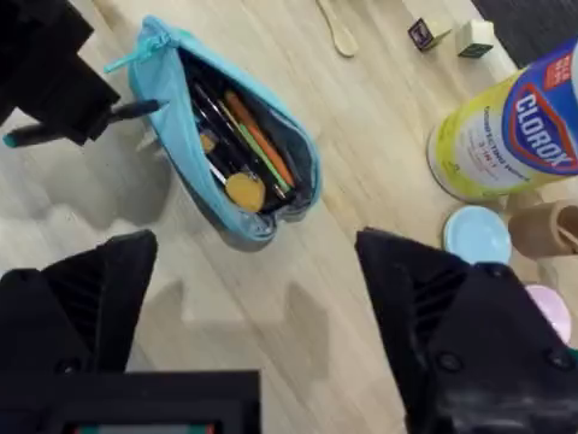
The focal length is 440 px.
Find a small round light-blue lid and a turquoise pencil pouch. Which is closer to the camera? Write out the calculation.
Small round light-blue lid: pixel (477, 233), depth ≈ 48.3 cm
Turquoise pencil pouch: pixel (223, 144), depth ≈ 42.4 cm
Compare the depths: 42.4 < 48.3
Answer: turquoise pencil pouch
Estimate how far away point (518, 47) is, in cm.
170.4
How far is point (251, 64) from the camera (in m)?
0.478
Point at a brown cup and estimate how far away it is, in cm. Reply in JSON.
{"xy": [554, 226], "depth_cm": 45.2}
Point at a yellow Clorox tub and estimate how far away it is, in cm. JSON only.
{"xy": [519, 127], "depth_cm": 37.0}
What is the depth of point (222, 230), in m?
0.441
